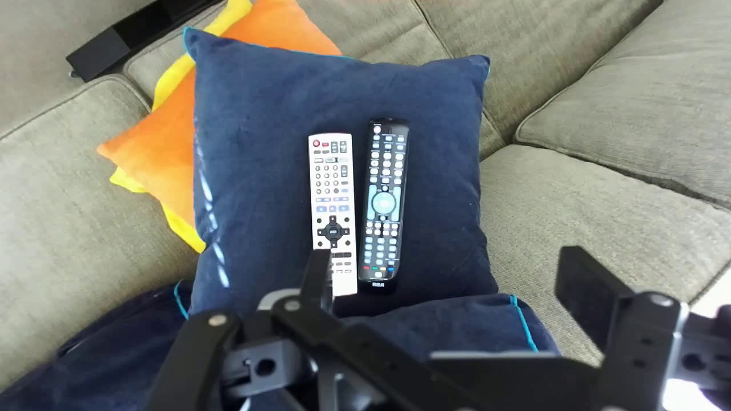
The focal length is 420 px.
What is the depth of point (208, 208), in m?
0.522
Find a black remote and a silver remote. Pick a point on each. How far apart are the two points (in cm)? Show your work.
Black remote: at (384, 228), depth ≈ 48.1 cm
Silver remote: at (332, 188), depth ≈ 48.3 cm
Difference in the image plane ≈ 7.5 cm
Depth difference = 48.3 - 48.1 = 0.2 cm
Distance = √(difference in the image plane² + depth difference²) = √(7.5² + 0.2²) = 7.5 cm
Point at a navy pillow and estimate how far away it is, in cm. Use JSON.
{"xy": [257, 143], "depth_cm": 49.8}
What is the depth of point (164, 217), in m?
0.751
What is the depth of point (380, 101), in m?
0.516
